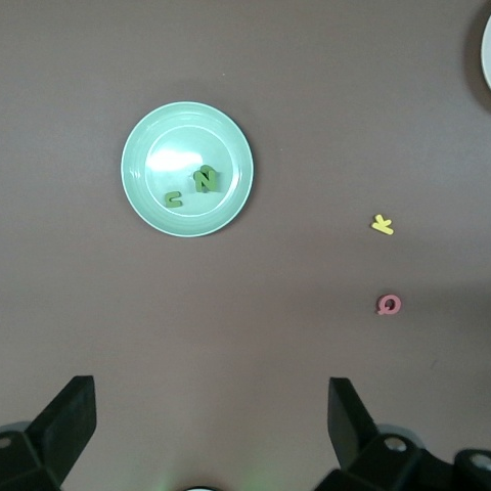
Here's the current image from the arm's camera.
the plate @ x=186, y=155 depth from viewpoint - 609mm
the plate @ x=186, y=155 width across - 198mm
